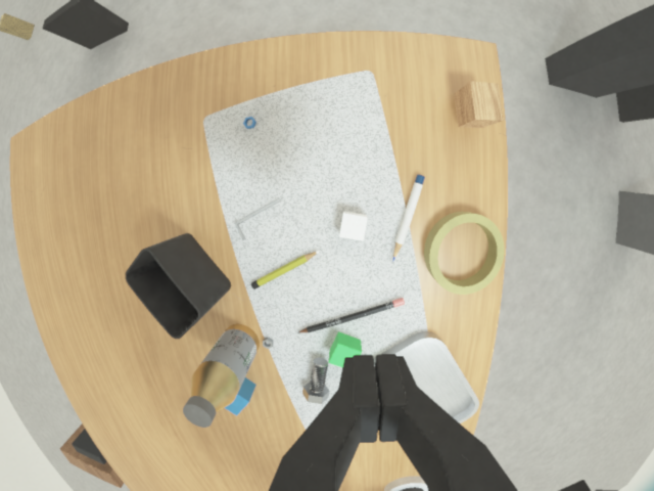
[request] For the log: distance between the hex key at <253, 214> and the pencil at <354, 316> (cm)?
[reply] Roughly 16.7 centimeters.
[request] How much distance separates the camera from the block at <343, 349> (cm)?
[reply] Roughly 32.9 centimeters.
[request] What's the z-distance of the cube at <353, 225> from the camera (cm)?
[reply] Roughly 30.5 centimeters.
[request] Please identify which of the bottle at <221, 374> and the pencil at <354, 316> is nearest the camera.
[reply] The bottle.
[request] The spot at <69, 75> vs the hex key at <253, 214>: is the first one nearer the camera? Return a boolean.
[reply] False
[request] The pen at <409, 213> is how far from the camera (cm)?
[reply] Roughly 31.4 centimeters.
